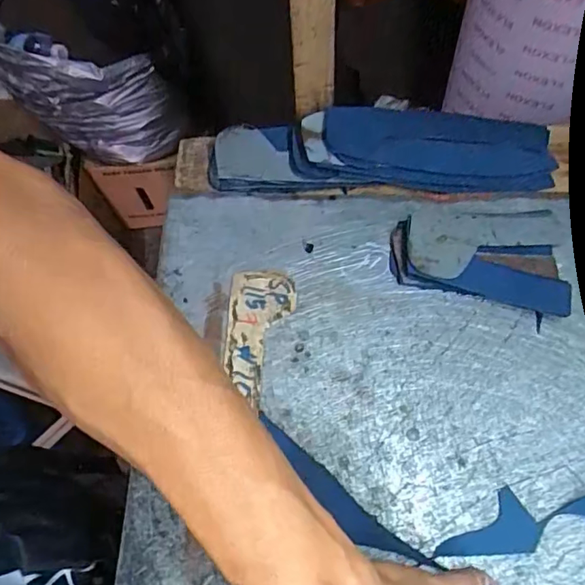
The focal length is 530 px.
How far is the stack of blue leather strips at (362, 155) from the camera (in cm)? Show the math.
Edges: (213, 148), (549, 148)
Real size: about 32.2 cm
Size in pixels = 549 - 213 = 336 px
Depth = focal length * real size / size in pixels = 530 * 32.2 / 336 = 50.8 cm
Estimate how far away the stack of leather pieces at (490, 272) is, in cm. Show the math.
Edges: (389, 256), (570, 295)
Real size: about 16.1 cm
Size in pixels = sqrt((570 - 389)^2 + (295 - 256)^2) = 185 px
Depth = focal length * real size / size in pixels = 530 * 16.1 / 185 = 46.1 cm
